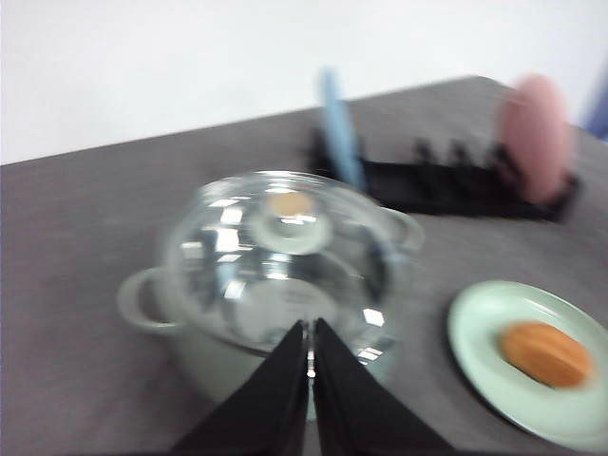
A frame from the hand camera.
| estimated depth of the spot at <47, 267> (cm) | 56 |
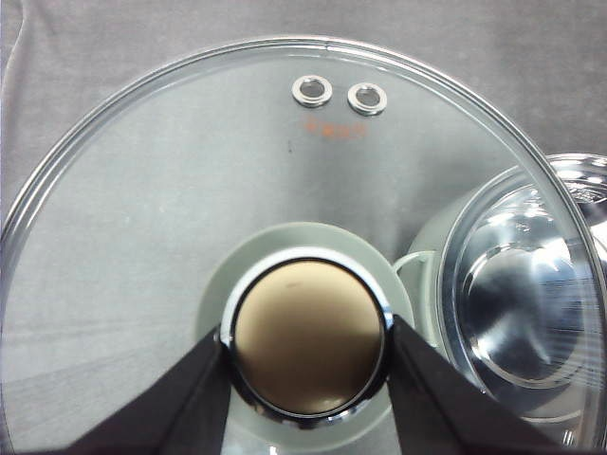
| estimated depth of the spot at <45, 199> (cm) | 17 |
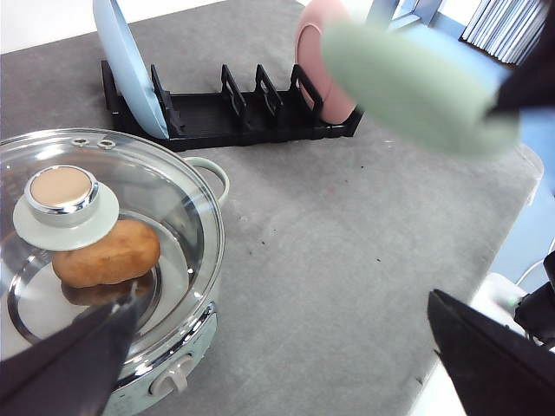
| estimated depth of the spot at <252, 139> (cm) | 64 |
